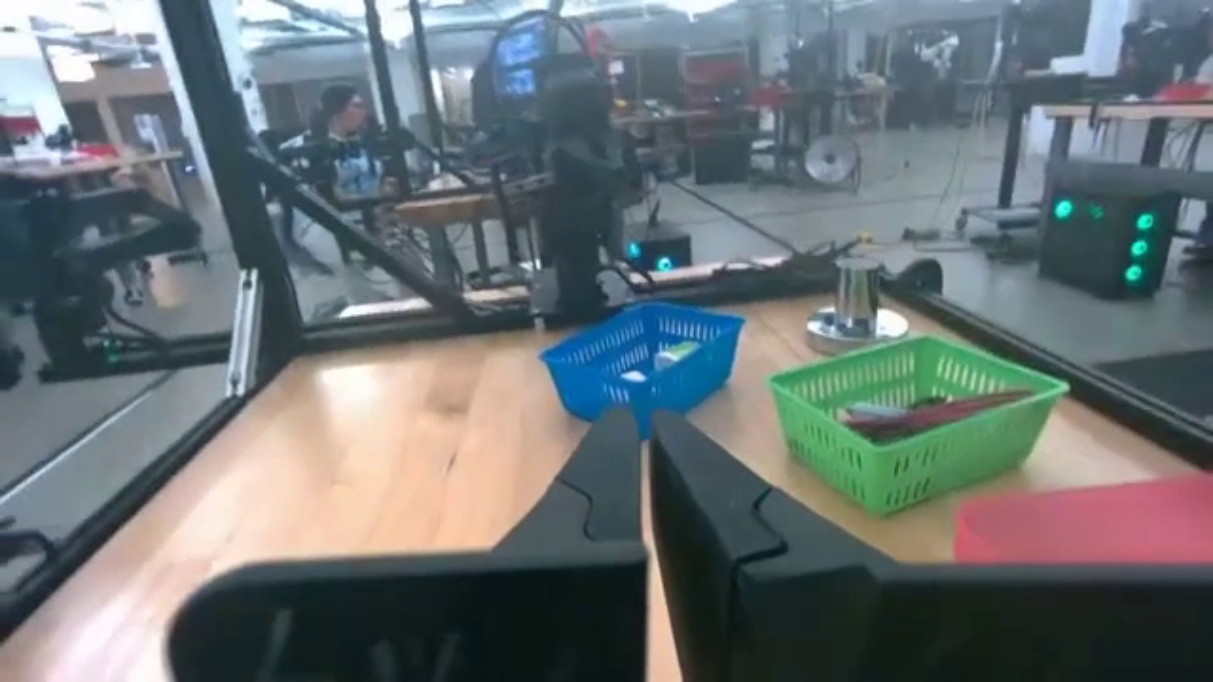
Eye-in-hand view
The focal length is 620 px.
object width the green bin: 17 cm
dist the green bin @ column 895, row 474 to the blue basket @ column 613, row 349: 28 cm
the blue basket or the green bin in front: The green bin
